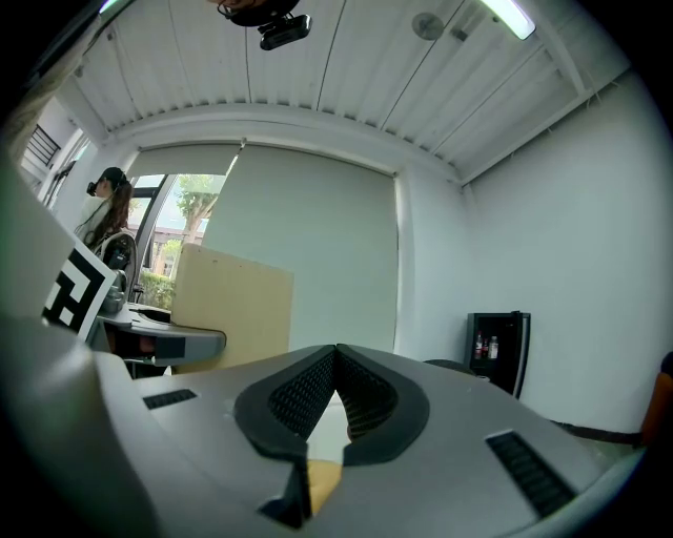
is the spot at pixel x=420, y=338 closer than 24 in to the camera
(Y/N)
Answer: N.
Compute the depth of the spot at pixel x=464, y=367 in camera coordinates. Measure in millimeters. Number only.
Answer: 866
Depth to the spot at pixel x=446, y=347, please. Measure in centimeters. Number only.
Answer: 119.1
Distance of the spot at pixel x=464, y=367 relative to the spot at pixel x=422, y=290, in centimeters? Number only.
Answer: 68.7
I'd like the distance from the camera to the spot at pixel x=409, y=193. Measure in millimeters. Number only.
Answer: 1430
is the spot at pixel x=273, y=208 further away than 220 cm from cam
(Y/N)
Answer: N.
